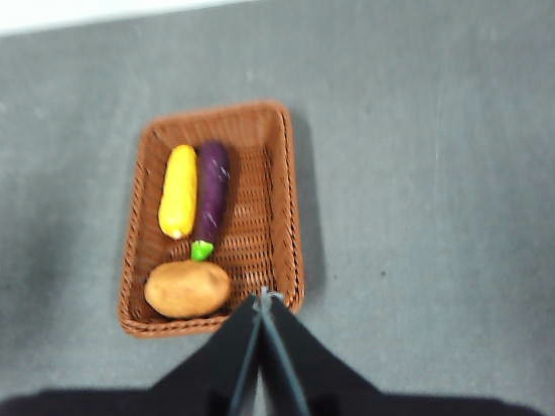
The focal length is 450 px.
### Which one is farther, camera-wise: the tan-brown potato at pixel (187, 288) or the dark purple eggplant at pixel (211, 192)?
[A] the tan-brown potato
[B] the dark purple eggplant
[B]

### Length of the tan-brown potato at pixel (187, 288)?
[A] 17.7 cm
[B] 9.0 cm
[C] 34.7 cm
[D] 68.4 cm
[B]

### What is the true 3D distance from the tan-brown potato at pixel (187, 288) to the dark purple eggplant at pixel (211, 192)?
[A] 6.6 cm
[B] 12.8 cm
[B]

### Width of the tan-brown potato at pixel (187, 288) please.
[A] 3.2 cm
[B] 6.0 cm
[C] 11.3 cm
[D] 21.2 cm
[B]

